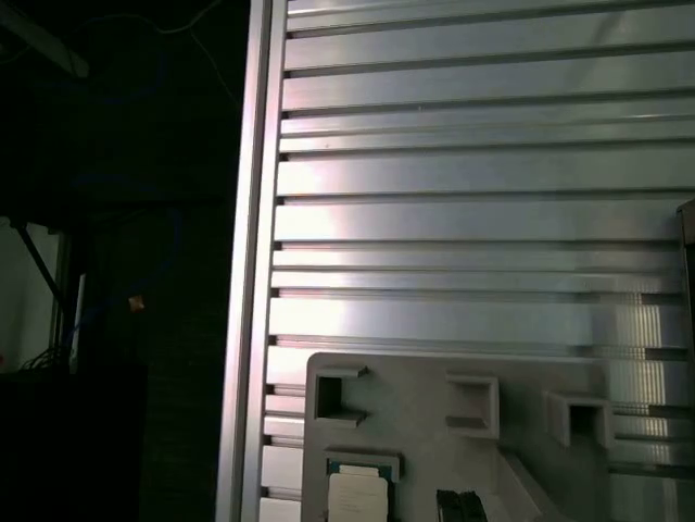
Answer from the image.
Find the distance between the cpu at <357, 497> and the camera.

Its depth is about 12.4 in.

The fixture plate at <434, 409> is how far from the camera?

12.6 in from the camera.

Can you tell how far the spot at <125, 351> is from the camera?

47.8 in, roughly.

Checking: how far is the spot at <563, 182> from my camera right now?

Roughly 13.0 in.

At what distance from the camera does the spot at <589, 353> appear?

12.6 in, roughly.

